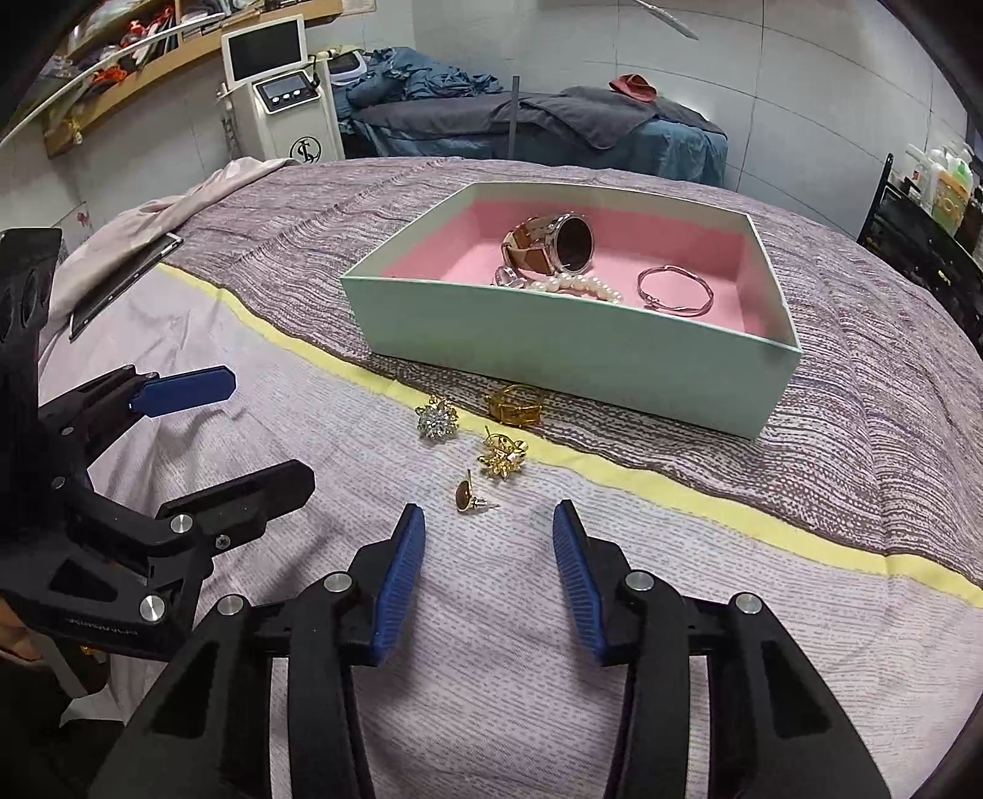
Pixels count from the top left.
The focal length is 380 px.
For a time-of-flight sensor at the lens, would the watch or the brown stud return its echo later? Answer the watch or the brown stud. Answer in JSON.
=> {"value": "the watch"}
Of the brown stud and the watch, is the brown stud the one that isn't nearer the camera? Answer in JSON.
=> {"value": "no"}
